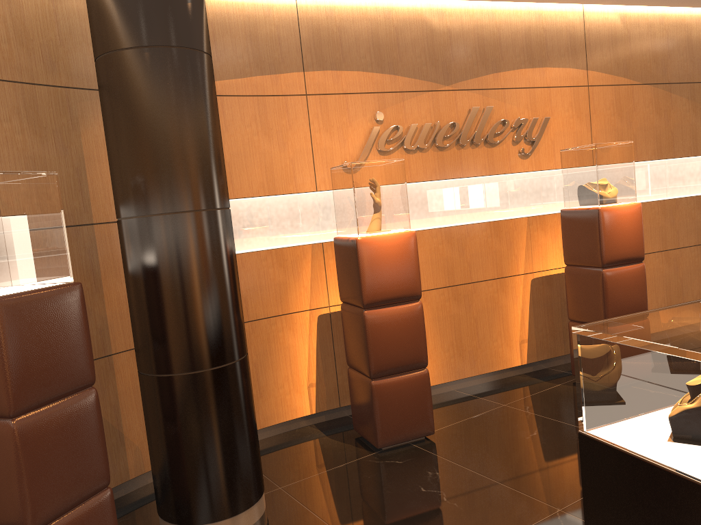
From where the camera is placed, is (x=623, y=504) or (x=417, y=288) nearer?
(x=623, y=504)

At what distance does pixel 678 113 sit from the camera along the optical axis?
6133 millimetres

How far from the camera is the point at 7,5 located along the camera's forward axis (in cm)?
339

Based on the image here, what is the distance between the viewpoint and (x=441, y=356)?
5.25 meters

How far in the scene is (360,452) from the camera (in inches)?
167

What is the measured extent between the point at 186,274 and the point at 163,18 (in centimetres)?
129

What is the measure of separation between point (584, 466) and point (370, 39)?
12.4 ft

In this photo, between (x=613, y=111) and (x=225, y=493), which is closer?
(x=225, y=493)

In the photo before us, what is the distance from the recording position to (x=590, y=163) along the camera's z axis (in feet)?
15.9

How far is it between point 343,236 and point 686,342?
2.80 meters

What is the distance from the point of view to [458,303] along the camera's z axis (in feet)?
17.3

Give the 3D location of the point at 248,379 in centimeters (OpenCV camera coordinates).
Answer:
(-58, 66, 344)

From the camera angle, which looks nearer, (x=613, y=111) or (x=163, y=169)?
(x=163, y=169)

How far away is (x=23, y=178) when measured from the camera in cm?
255

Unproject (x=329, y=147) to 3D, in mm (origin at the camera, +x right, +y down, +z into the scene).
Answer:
(-164, -907, 4775)

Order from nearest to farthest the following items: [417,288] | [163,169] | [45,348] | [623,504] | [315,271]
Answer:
[623,504] → [45,348] → [163,169] → [417,288] → [315,271]

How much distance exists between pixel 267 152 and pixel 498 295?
2.41 m

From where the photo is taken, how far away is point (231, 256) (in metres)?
3.36

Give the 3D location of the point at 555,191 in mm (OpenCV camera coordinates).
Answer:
(1897, -656, 5617)

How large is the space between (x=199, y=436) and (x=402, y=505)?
1209 millimetres

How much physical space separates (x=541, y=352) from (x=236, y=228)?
3059 mm

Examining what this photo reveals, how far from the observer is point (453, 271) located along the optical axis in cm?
525

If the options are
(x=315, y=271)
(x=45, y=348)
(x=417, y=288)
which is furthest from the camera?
(x=315, y=271)
